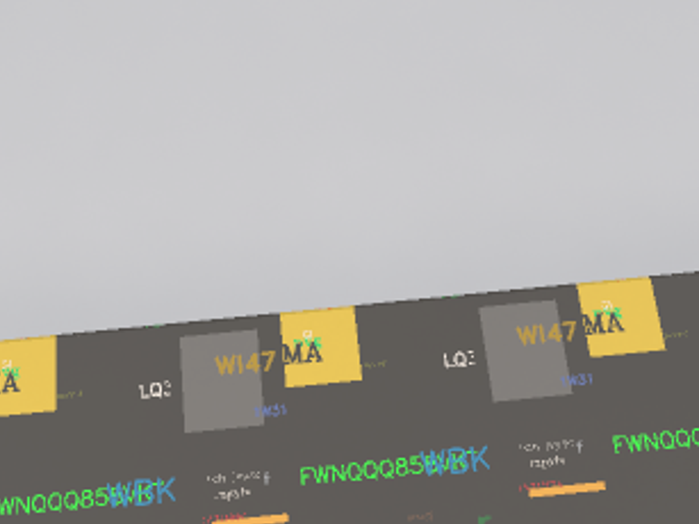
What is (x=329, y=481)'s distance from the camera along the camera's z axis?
21.8cm

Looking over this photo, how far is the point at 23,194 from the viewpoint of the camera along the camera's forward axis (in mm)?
276

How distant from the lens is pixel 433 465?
0.219 m

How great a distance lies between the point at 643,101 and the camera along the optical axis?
0.284 meters

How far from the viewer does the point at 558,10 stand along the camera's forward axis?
0.293 meters

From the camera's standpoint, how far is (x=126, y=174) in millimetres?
278

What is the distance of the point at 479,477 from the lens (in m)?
0.219

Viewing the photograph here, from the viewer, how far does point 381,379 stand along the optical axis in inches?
8.86
